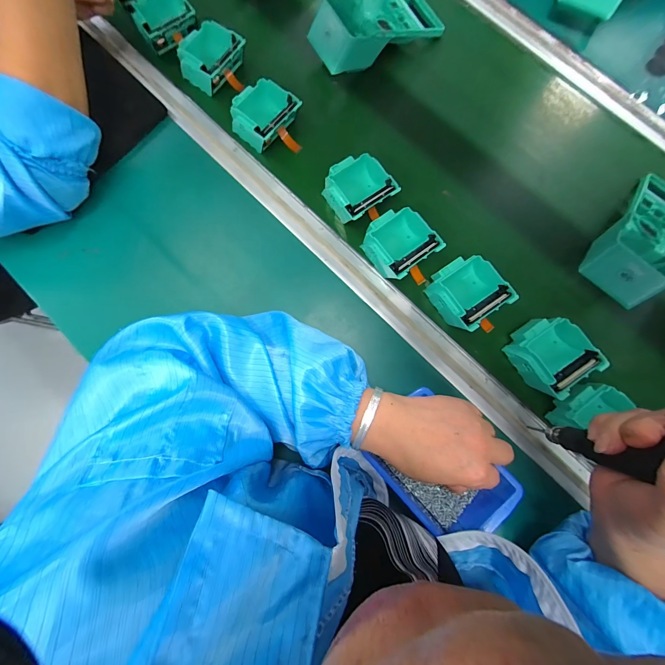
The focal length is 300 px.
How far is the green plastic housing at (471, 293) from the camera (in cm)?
36.1
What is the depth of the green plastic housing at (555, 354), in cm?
35.3
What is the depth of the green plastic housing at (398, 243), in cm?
37.1
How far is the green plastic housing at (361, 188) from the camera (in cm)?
38.5
